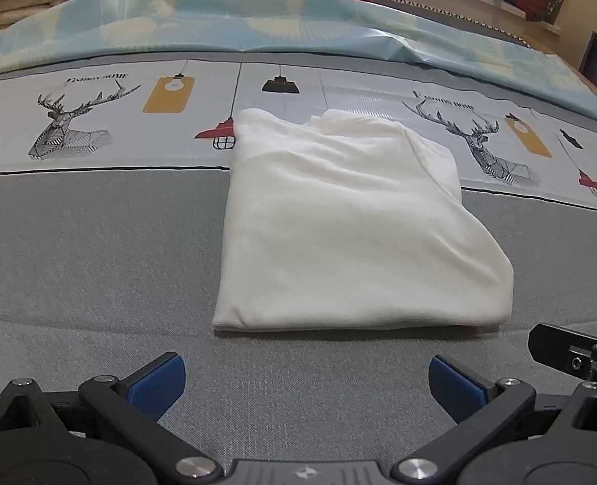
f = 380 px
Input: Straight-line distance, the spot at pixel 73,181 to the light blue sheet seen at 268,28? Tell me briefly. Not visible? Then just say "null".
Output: I'd say 0.527 m.
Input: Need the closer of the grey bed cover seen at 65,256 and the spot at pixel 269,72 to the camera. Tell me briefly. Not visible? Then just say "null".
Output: The grey bed cover seen at 65,256 is nearer.
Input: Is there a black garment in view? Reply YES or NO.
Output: NO.
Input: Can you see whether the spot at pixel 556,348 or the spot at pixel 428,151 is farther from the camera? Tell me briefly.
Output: Farther: the spot at pixel 428,151
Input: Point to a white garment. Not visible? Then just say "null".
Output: 350,226
